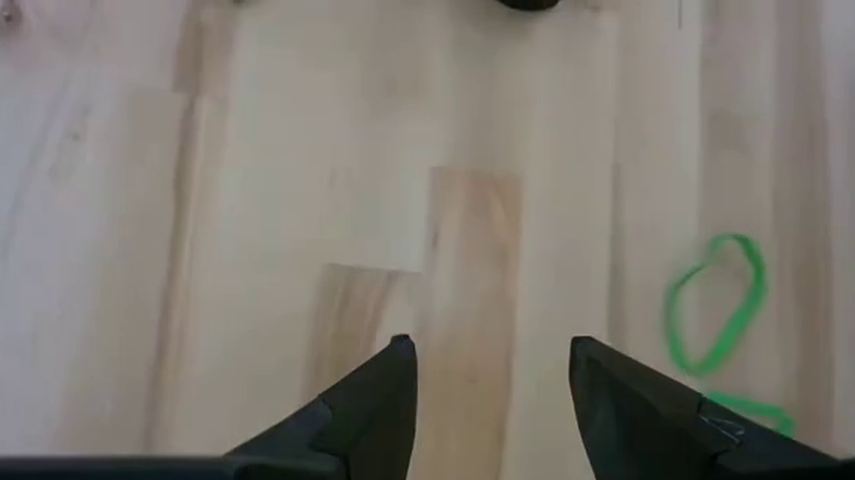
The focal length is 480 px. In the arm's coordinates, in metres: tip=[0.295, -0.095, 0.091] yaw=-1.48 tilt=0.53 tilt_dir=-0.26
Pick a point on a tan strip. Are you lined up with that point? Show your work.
Tan strip: at (466, 344)
Spot straight below the gripper: (430, 349)
Gap right in the image ≈ 0.015 m
Gap up in the image ≈ 0.002 m
Image right, in the arm's axes = (cos(yaw), sin(yaw)) = (cos(-1.48), sin(-1.48)) = (0.091, -0.996)
Image up, in the arm's axes = (-sin(yaw), cos(yaw)) = (0.996, 0.091)
Move = gap right · image right + gap up · image up = 0.015 · (0.091, -0.996) + 0.002 · (0.996, 0.091) = (0.003, -0.015) m
New position = tip + move = (0.295, -0.095) + (0.003, -0.015) = (0.298, -0.110) m
Length of the move = √(0.003² + (-0.015)²) = 0.015 m
Lined up (within 0.02 m)? 0.015 < 0.02, so yes
